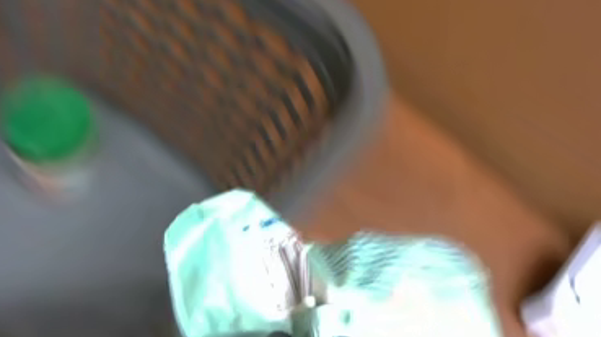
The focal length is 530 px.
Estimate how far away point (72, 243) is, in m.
0.449
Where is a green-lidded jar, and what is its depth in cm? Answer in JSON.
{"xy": [44, 113], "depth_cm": 40.8}
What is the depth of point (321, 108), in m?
0.333
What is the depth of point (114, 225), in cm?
46.6
